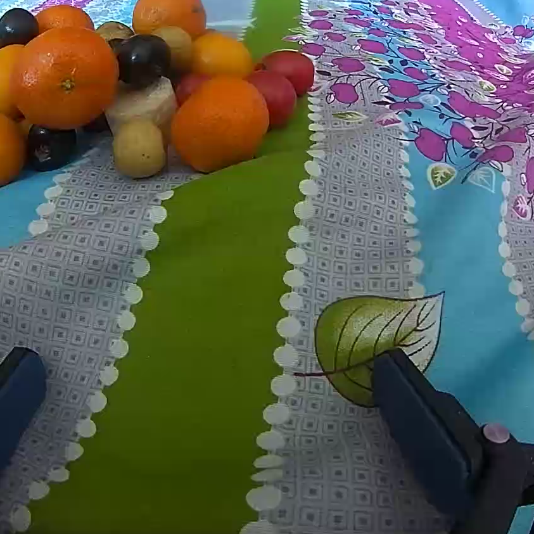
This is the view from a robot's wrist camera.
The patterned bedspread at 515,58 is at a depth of 25.9cm.
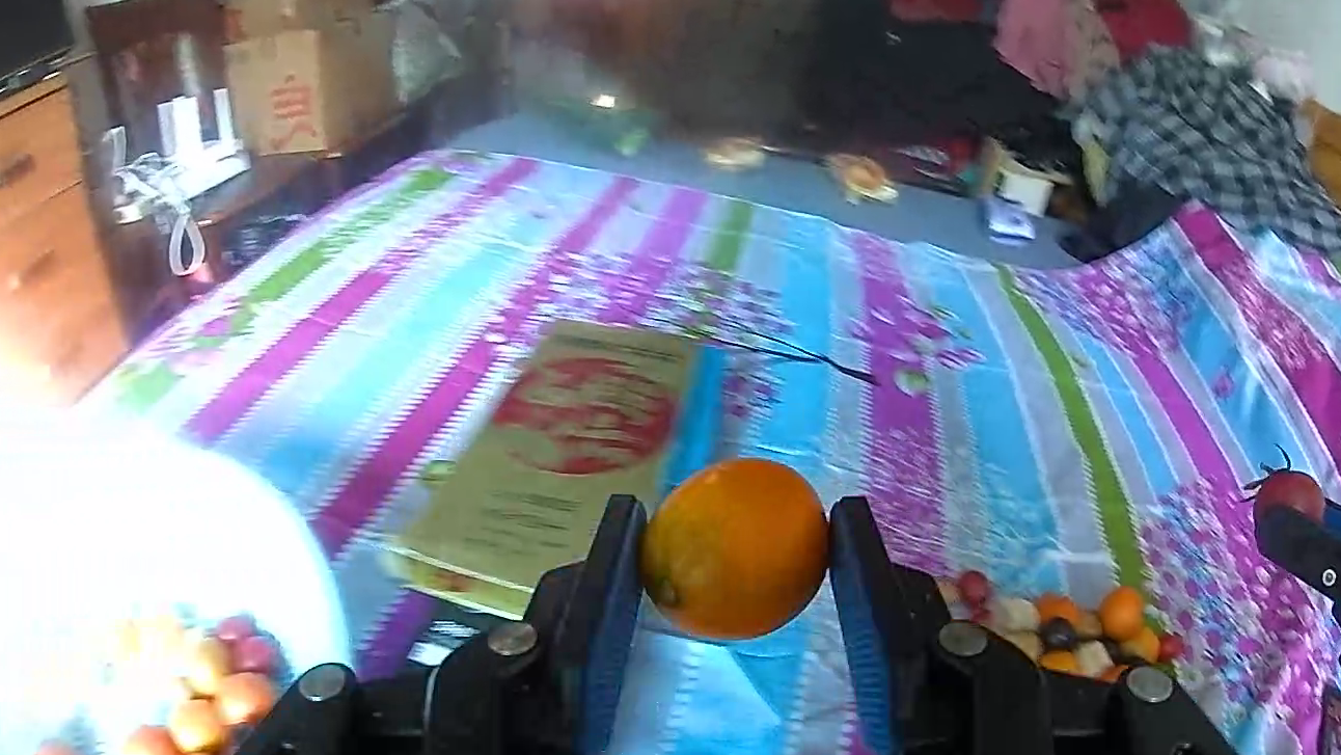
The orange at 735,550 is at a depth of 10.3cm.
